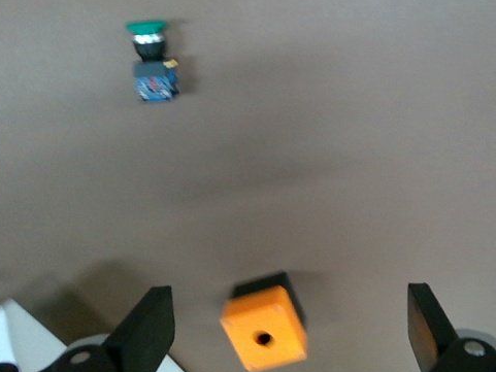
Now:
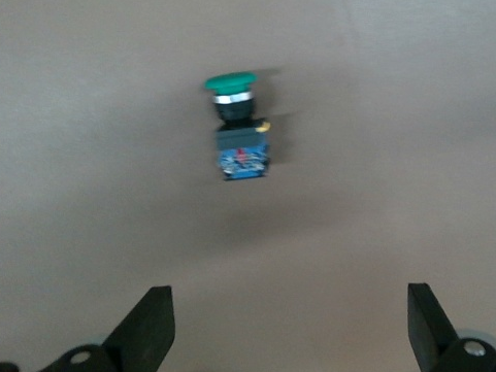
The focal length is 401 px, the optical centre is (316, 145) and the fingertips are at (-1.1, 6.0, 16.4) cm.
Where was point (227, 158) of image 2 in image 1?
[142, 84]
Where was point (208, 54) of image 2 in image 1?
[132, 4]
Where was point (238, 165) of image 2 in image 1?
[151, 91]
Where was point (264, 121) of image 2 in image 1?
[173, 59]
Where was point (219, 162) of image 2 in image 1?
[136, 87]
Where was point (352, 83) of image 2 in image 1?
[253, 38]
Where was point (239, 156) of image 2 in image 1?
[151, 83]
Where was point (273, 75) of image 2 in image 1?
[183, 25]
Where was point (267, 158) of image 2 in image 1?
[175, 88]
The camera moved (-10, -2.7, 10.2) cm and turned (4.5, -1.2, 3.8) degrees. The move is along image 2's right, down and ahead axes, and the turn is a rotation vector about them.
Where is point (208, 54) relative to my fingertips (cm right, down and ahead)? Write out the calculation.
In image 1: (132, 4)
Lens distortion: small
With the camera's turn undone = (132, 4) rotated by (-4.5, 1.2, -3.8) degrees = (138, 51)
Disparity in x = 138 − 208 = -70 px
Pixels from centre = 138 − 316 = -178 px
Depth = (focal length × move right − pixels from centre × move ahead) / disparity = (401 × (-10) − (-178) × 10.2) / (-70) = (-4010 − (-1815.6)) / (-70) = -2194.4 / (-70) = 31.3 cm
Right of the camera = (x − centre x) × depth / focal length = (208 − 316) × 31.3 / 401 = -8.4 cm
Down from the camera = (y − centre y) × depth / focal length = (54 − 145) × 31.3 / 401 = -7.1 cm
Offset = (right, down, depth) − fingertips = (-8.4, -7.1, 31.3) − (-1.1, 6.0, 16.4) = (-7.3, -13.1, 14.9) cm
Is that point where the fingertips would close? no
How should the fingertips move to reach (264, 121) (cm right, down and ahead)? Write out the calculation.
In image 1: (173, 59)
Lens distortion: small
With the camera's turn undone = (173, 59) rotated by (-4.5, 1.2, -3.8) degrees = (180, 101)
Disparity in x = 180 − 264 = -84 px
Pixels from centre = 180 − 316 = -136 px
Depth = (focal length × move right − pixels from centre × move ahead) / disparity = (401 × (-10) − (-136) × 10.2) / (-84) = (-4010 − (-1387.2)) / (-84) = -2622.8 / (-84) = 31.2 cm
Right of the camera = (x − centre x) × depth / focal length = (264 − 316) × 31.2 / 401 = -4.0 cm
Down from the camera = (y − centre y) × depth / focal length = (121 − 145) × 31.2 / 401 = -1.9 cm
Offset = (right, down, depth) − fingertips = (-4.0, -1.9, 31.2) − (-1.1, 6.0, 16.4) = (-2.9, -7.9, 14.8) cm
Is that point where the fingertips would close? no
